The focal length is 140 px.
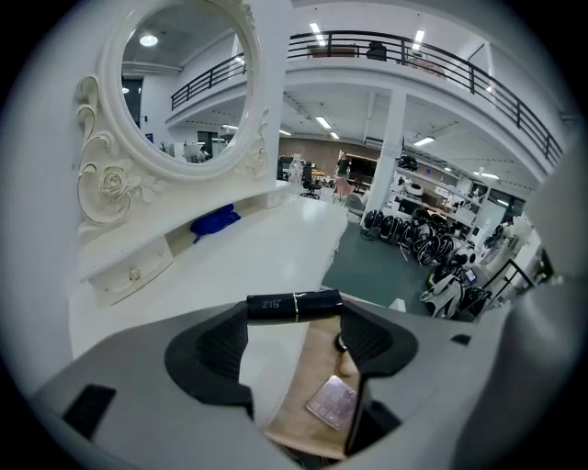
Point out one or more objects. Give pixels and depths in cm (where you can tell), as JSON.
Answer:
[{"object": "compact", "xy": [331, 402]}, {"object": "black makeup tube", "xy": [295, 306], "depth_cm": 8.5}, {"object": "bench", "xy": [266, 248], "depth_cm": 34.0}]

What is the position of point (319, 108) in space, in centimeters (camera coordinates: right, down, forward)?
(74.7, -356.6, 304.7)

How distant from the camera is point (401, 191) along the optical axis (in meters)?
2.065

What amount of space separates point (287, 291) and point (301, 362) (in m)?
0.172

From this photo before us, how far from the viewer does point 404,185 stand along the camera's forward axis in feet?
6.574

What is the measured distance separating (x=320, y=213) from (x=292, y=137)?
5695 millimetres

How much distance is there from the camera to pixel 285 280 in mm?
260

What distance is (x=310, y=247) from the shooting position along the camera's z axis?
1.193 feet

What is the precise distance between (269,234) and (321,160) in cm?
534.2

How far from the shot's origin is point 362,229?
2.191m

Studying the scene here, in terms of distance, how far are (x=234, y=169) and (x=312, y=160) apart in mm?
5218

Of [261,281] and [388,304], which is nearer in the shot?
[261,281]

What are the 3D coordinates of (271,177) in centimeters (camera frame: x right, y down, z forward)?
(-11.3, -31.1, 70.6)

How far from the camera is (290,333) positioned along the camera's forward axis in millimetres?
174

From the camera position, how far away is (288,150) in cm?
501.4

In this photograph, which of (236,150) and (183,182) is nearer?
(183,182)

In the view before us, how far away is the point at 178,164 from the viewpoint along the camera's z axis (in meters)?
0.272

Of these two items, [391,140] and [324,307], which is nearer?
[324,307]
